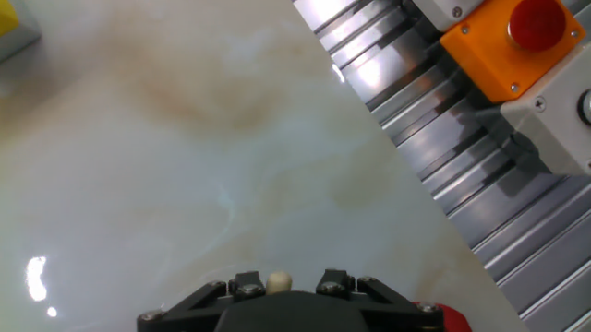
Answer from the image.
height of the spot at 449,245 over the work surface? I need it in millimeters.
0 mm
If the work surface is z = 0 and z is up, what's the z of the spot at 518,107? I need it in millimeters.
68 mm
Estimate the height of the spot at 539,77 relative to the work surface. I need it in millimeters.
65 mm
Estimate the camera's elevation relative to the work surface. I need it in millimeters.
364 mm
